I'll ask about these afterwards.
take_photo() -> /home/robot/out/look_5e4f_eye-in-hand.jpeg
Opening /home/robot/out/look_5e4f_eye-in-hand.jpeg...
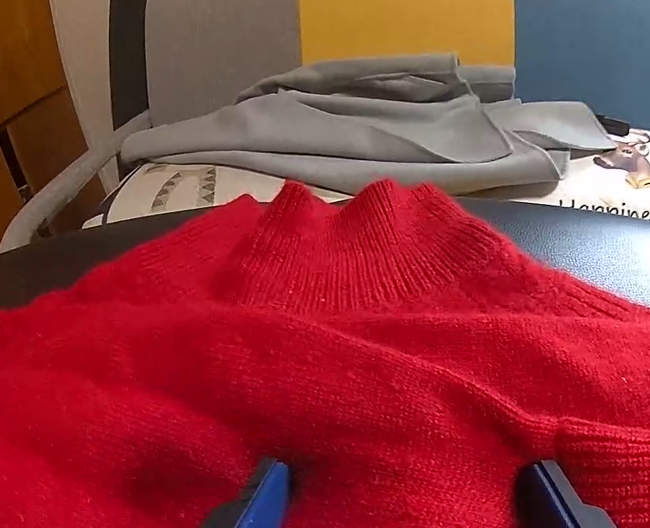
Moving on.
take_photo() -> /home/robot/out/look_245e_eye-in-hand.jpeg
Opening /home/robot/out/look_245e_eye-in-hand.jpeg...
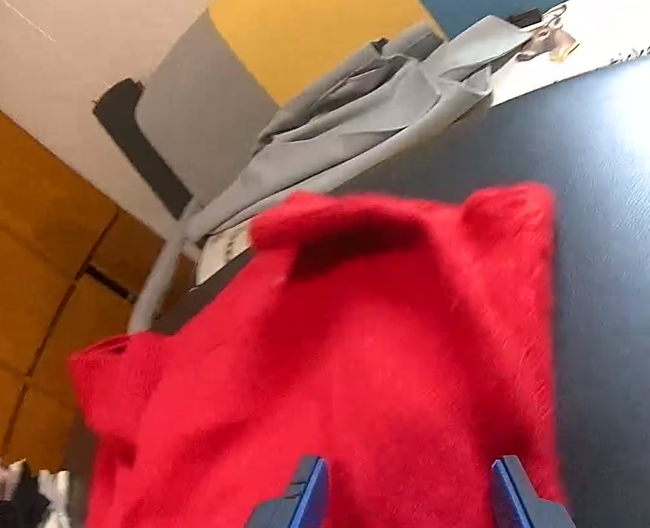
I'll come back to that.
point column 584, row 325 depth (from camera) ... 13.9 centimeters
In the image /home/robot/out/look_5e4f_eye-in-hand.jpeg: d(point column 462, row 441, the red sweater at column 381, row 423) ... 2.4 centimeters
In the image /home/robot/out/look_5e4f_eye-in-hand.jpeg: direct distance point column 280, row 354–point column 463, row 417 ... 6.2 centimeters
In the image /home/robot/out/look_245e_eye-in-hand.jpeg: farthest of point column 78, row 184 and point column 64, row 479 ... point column 78, row 184
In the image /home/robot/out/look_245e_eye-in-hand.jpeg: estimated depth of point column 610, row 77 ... 23.4 centimeters
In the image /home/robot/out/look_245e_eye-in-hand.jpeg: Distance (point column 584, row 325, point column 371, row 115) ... 60.7 centimeters
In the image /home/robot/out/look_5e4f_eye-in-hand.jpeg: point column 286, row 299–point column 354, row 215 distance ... 7.0 centimeters
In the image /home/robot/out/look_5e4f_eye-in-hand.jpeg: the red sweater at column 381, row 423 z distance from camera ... 10.9 centimeters
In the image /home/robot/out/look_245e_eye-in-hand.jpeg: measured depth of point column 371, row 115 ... 67.6 centimeters
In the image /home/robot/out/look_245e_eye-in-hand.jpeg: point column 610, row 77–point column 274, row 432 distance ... 33.2 centimeters
